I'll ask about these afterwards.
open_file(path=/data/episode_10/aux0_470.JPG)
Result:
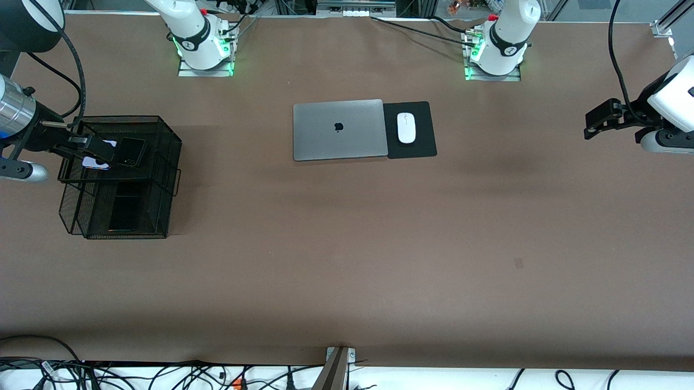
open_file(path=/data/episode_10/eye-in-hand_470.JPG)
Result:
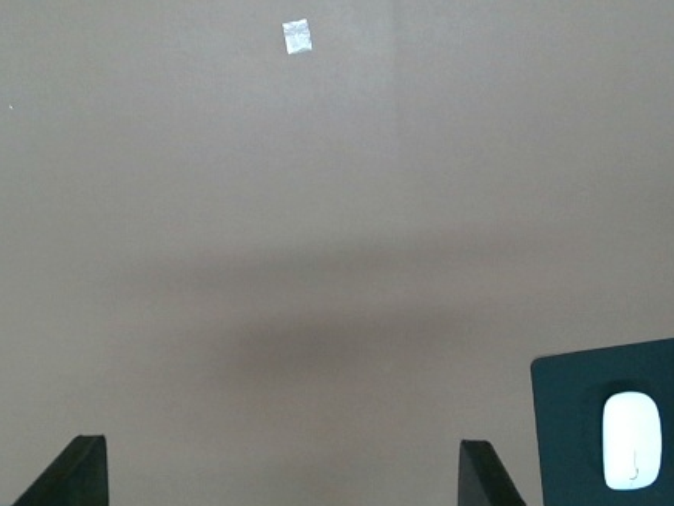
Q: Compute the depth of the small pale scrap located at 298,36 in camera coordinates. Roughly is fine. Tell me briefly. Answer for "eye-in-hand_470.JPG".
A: About 57 centimetres.
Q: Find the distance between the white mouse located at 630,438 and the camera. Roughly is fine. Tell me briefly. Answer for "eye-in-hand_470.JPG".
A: Roughly 64 centimetres.
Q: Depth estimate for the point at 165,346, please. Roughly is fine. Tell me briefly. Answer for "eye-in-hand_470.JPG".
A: Close to 63 centimetres.
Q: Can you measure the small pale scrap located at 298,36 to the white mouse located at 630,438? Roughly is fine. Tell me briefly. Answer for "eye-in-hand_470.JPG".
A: approx 54 centimetres
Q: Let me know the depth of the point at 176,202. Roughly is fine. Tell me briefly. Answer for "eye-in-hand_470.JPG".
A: Close to 60 centimetres.
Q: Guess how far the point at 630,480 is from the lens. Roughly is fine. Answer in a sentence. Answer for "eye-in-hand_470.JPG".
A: The point at 630,480 sits about 65 centimetres away.
